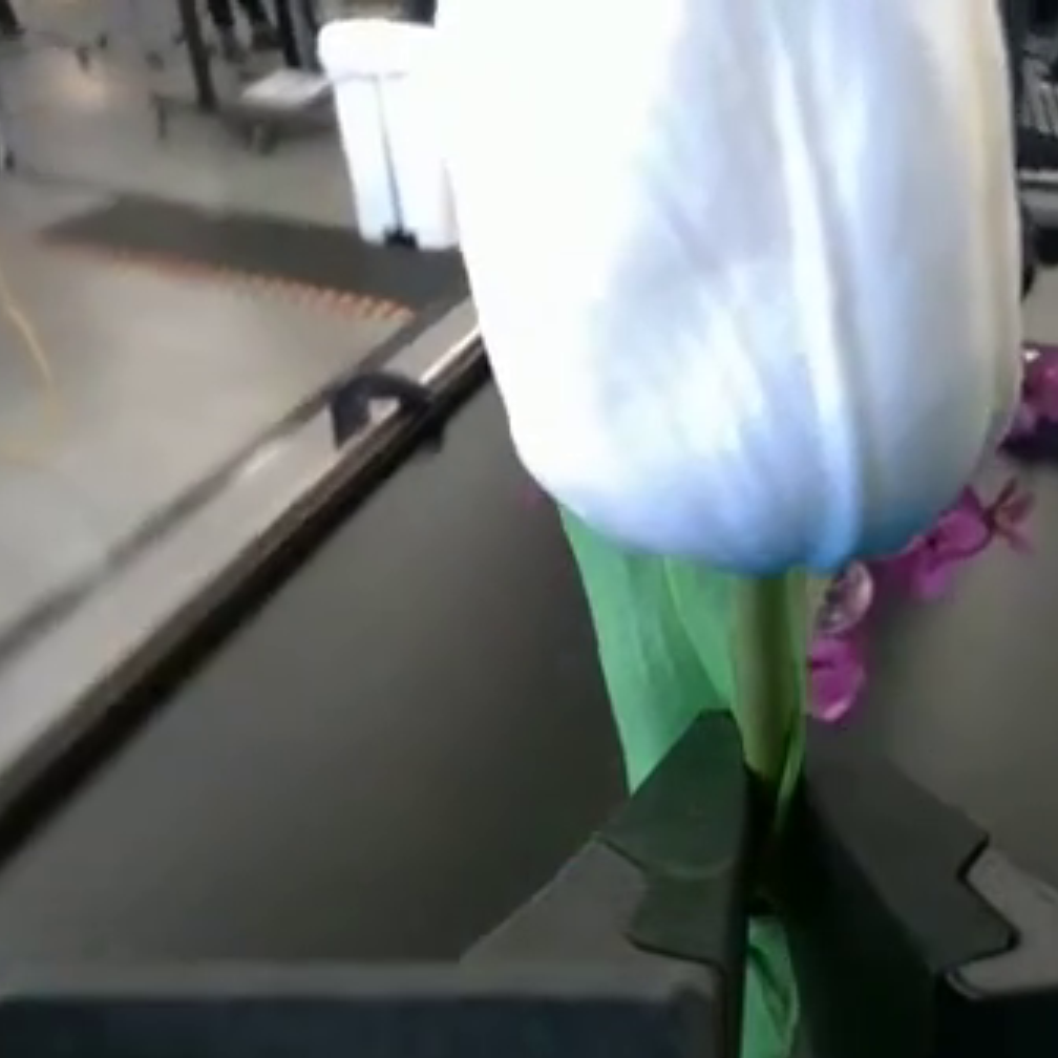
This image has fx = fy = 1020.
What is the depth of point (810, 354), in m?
0.079
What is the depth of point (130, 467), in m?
2.291
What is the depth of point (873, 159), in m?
0.074
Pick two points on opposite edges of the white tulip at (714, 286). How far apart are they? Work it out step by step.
True size ~ 4.5 cm
Endpoints: (473, 286), (1015, 286)
Size in the image = 1015 - 473 = 542 px
